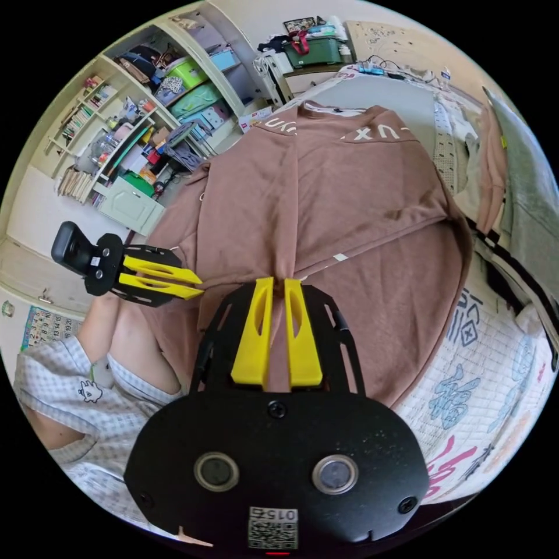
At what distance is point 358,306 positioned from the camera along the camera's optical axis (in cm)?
15.9

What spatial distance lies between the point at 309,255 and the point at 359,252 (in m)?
0.057

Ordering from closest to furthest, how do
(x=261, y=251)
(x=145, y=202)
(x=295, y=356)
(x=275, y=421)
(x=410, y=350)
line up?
(x=275, y=421), (x=295, y=356), (x=410, y=350), (x=261, y=251), (x=145, y=202)

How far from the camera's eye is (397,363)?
0.133 metres

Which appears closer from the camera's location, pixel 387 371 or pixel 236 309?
pixel 236 309

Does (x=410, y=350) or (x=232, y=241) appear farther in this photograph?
(x=232, y=241)

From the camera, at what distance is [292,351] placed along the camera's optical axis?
69 millimetres

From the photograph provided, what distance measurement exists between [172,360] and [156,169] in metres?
2.408

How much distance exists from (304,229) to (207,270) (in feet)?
0.483

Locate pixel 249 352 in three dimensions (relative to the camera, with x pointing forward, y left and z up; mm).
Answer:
(69, 14, -31)

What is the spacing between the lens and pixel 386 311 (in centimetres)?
14.9

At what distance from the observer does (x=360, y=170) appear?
0.194 metres

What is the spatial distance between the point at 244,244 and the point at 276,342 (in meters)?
0.136

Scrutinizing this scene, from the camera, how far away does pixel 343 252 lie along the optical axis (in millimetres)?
169

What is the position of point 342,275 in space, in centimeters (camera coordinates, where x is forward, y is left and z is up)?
(17.1, -6.7, 0.9)

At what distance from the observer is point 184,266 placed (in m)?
0.240

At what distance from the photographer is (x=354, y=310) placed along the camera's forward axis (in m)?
0.159

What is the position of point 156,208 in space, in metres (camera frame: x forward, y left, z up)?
(1.499, 1.491, 0.909)

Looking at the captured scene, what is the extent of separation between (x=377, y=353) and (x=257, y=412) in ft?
0.495

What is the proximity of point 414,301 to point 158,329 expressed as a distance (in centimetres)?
39.6

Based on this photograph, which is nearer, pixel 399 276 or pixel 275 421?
pixel 275 421

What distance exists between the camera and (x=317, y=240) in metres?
0.187

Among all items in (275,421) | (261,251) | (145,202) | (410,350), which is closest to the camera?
(275,421)
